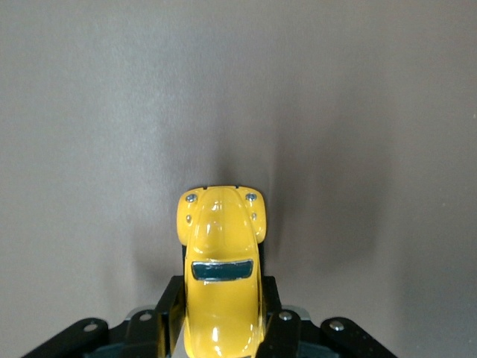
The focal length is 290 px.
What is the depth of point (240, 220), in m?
0.141
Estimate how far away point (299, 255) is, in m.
0.173
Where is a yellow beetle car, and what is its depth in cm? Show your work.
Pixel: (220, 219)
Opposite edges: (184, 272), (260, 272)
Size in the image = 260 - 184 = 76 px
True size ≈ 3.7 cm
Distance from the camera = focal length * true size / size in the image = 290 * 3.7 / 76 = 14.1 cm
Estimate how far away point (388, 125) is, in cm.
16.9
